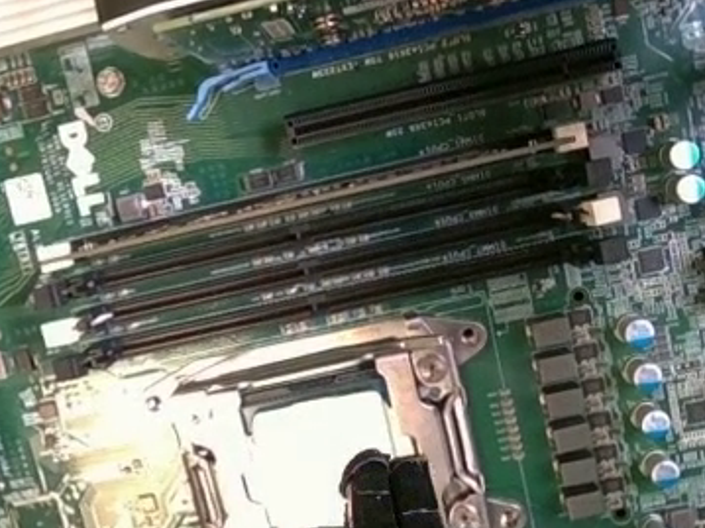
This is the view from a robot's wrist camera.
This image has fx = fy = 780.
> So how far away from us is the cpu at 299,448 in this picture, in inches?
From where the picture was taken, the cpu at 299,448 is about 8.6 inches away.
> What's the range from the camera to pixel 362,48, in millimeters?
Relative to the camera, pixel 362,48 sits at a depth of 209 millimeters.
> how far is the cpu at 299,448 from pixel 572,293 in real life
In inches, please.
The estimated distance from the cpu at 299,448 to pixel 572,293 is 3.5 inches.
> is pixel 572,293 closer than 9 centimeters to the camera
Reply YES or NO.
NO
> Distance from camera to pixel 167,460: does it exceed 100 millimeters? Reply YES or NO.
YES
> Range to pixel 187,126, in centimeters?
Pixel 187,126 has a depth from the camera of 21.4 centimeters.
